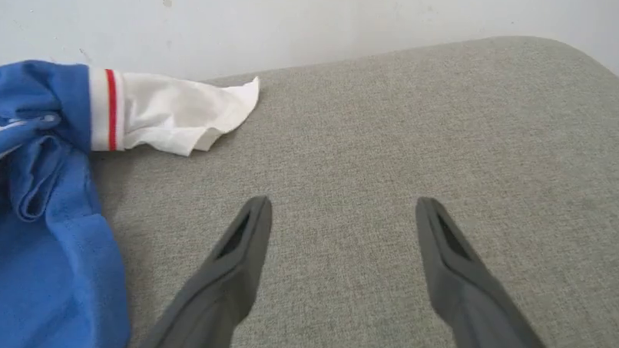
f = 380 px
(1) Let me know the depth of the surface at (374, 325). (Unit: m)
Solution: 0.176 metres
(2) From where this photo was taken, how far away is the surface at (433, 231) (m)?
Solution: 0.090 metres
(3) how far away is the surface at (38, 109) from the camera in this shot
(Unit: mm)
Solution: 244 millimetres
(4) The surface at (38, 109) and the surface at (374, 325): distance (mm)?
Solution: 236 millimetres
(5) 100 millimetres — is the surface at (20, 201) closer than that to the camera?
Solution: nope
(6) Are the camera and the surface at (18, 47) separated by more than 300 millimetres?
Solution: yep
